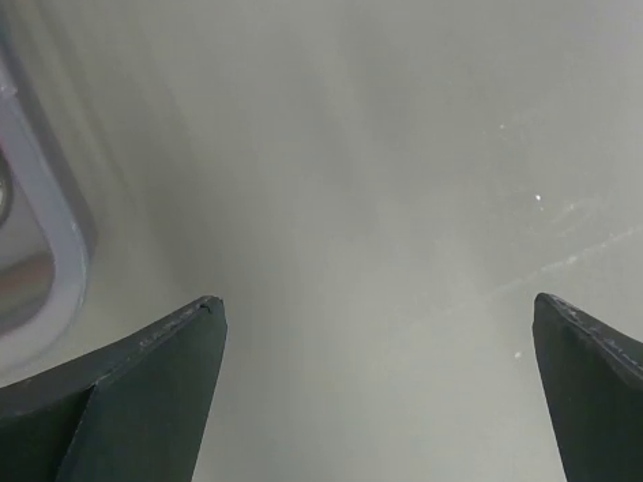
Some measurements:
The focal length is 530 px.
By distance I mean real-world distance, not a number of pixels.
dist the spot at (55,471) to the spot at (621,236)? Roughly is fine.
Around 31 centimetres, point to point.
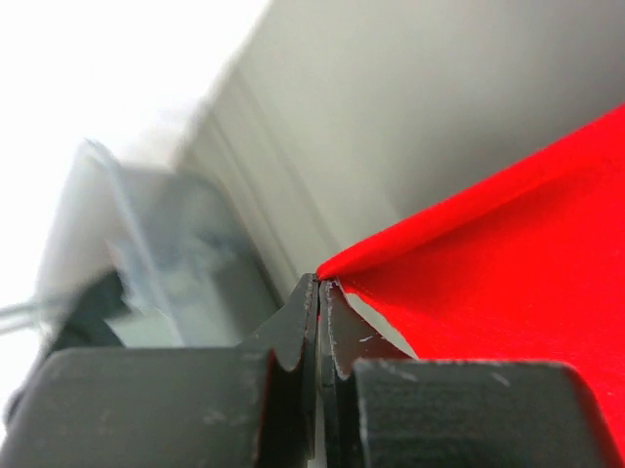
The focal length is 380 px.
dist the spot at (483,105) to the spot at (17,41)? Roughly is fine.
Around 22 centimetres, point to point.
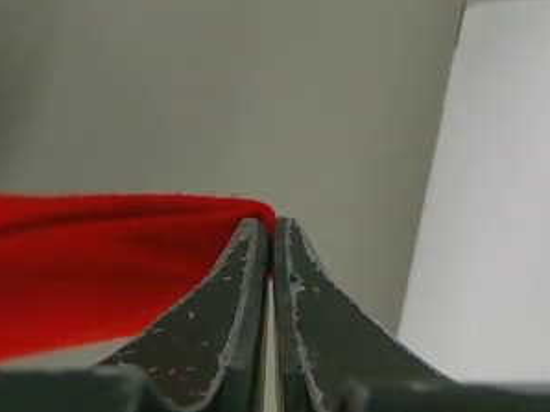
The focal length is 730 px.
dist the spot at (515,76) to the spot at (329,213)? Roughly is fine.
Around 15 centimetres, point to point.
